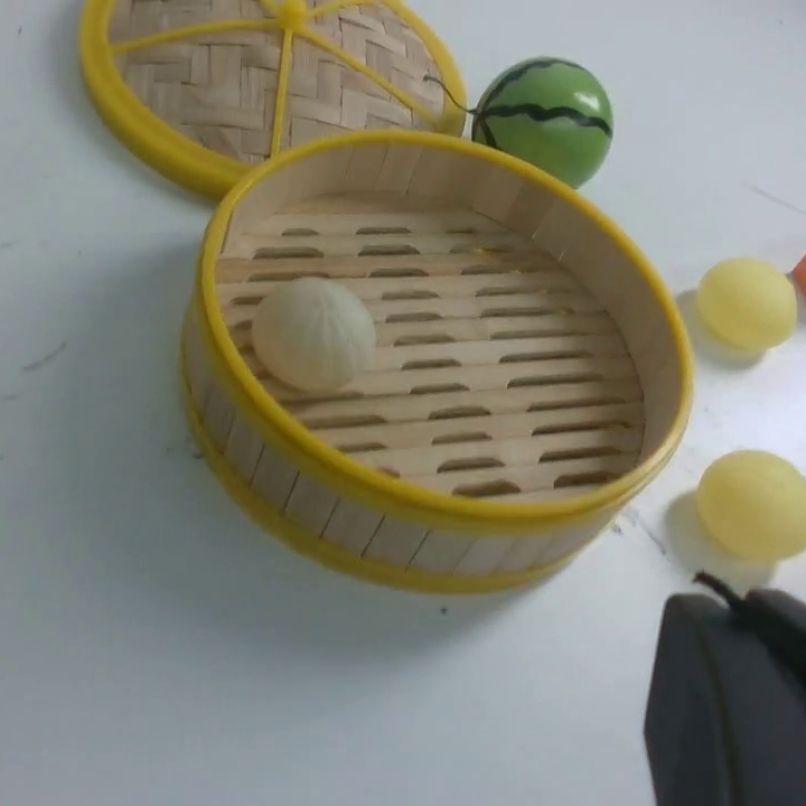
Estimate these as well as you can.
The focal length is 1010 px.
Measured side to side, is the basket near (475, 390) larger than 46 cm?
no
